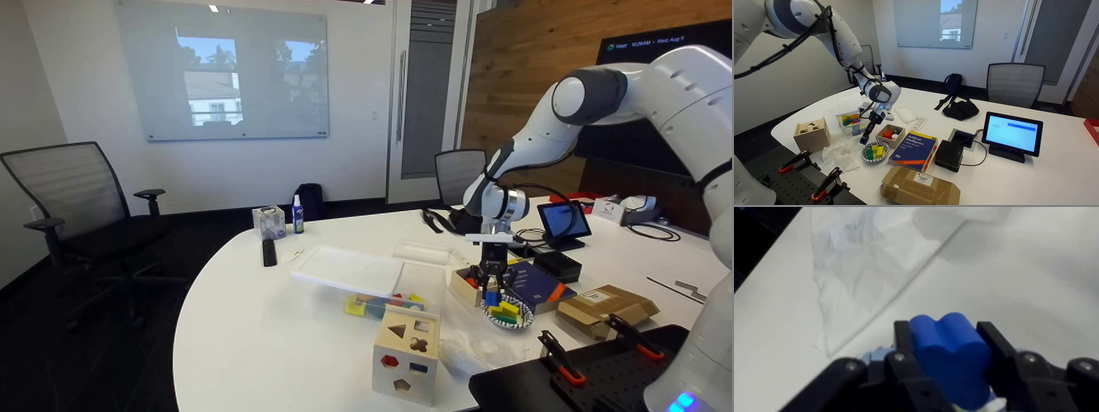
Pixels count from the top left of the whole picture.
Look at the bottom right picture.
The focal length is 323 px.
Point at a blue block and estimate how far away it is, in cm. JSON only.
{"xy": [952, 362], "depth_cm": 14.7}
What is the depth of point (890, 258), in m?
0.273
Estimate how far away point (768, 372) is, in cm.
30.1
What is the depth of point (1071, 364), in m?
0.118
